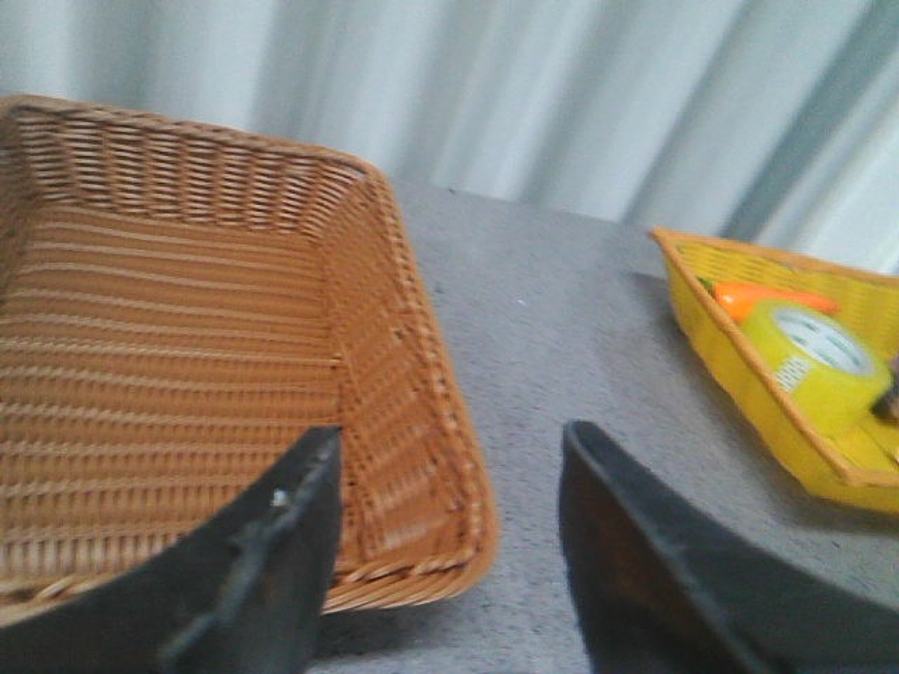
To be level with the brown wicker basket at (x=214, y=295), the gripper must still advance 27.9 cm.
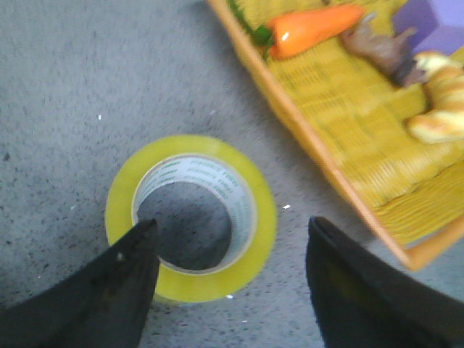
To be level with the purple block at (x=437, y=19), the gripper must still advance 30.5 cm.
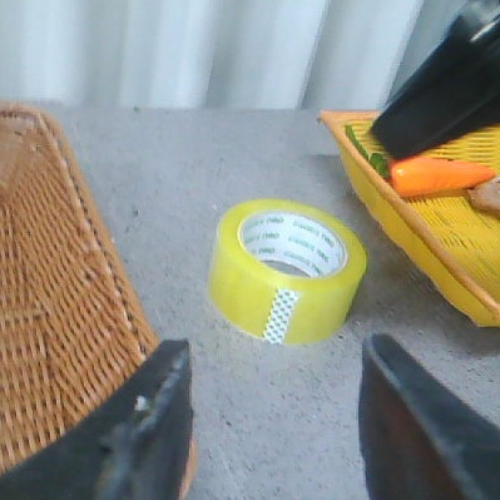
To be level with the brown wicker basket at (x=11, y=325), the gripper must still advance 22.0 cm.
